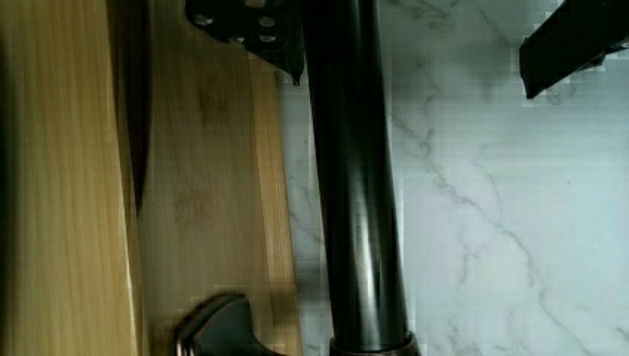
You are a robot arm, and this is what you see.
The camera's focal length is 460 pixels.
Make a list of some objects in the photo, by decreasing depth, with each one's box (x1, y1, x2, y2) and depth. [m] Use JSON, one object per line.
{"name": "shiny black metal tube", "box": [304, 0, 411, 353], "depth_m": 0.127}
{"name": "light wooden box", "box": [0, 0, 301, 356], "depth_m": 0.111}

